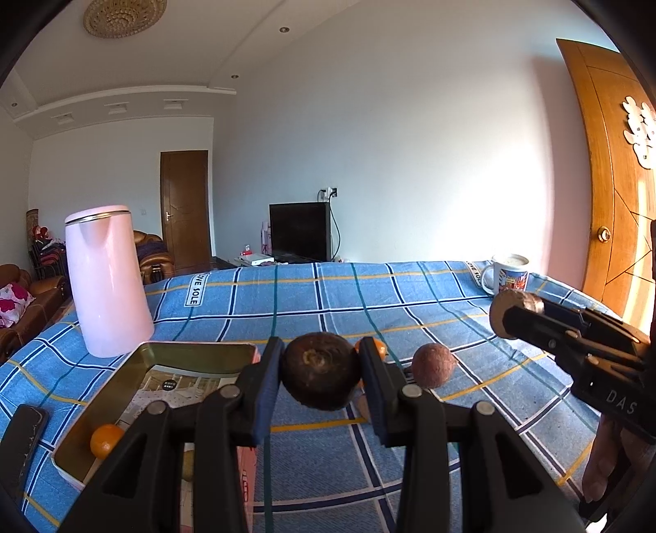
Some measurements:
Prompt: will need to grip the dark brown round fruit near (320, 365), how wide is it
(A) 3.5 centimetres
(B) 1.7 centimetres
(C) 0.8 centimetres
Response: A

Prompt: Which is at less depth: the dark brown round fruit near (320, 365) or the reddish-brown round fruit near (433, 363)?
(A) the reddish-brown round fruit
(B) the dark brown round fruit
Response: B

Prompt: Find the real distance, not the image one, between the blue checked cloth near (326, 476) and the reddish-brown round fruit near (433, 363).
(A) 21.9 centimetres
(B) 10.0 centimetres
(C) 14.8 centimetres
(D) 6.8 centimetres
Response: C

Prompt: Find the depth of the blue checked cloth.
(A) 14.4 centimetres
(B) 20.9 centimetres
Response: A

